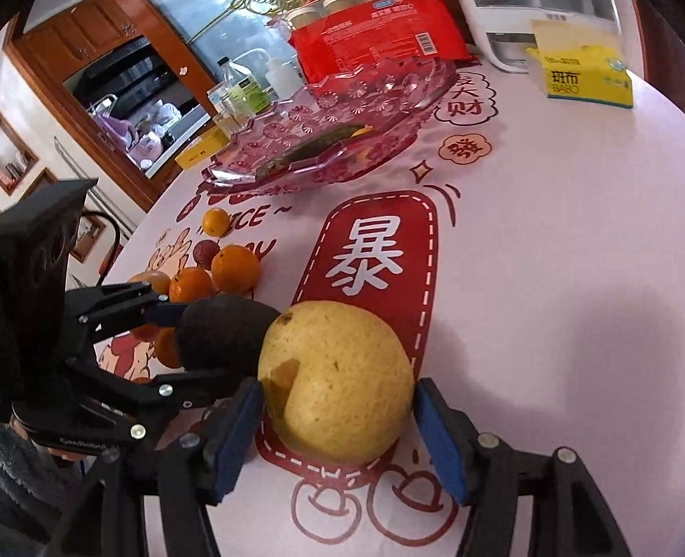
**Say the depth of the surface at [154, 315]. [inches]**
Estimated at 6.5 inches.

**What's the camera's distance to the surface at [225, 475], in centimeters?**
Estimated at 6.6 centimeters.

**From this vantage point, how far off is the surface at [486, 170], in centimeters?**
That's 19.9 centimeters.

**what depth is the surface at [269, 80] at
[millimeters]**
Looks like 497 millimeters.

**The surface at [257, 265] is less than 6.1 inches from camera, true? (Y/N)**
N

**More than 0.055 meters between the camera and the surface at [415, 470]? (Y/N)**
Y

